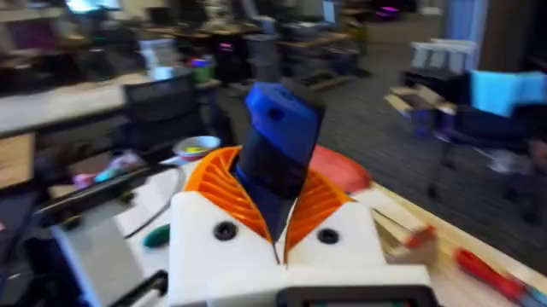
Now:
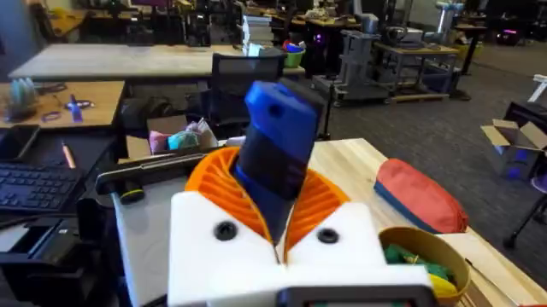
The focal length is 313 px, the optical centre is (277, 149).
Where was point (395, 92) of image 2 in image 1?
[310, 83]
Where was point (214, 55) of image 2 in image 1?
[124, 86]
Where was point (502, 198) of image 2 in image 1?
[415, 153]
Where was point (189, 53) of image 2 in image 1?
[94, 89]
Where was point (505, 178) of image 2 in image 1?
[414, 136]
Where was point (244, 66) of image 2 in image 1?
[158, 91]
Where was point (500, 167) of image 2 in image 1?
[410, 129]
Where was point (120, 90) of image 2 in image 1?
[31, 143]
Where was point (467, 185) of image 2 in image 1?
[387, 150]
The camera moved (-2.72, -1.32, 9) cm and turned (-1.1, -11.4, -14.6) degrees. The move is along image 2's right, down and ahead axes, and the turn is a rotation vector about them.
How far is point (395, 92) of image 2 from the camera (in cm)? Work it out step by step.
Match in image 1: (310, 83)
Lens distortion: small
Corrected for the turn = (310, 83) rotated by (1.1, 11.4, 14.6) degrees = (392, 93)
Disparity in x = 392 - 395 = -3 px, too small to triangulate
Estimated depth ≈ 447.3 cm
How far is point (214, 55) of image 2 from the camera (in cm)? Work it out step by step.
Match in image 1: (124, 86)
Lens distortion: small
Corrected for the turn = (124, 86) rotated by (1.1, 11.4, 14.6) degrees = (214, 57)
Disparity in y = 57 - 55 = 2 px, too small to triangulate
Estimated depth ≈ 177.3 cm
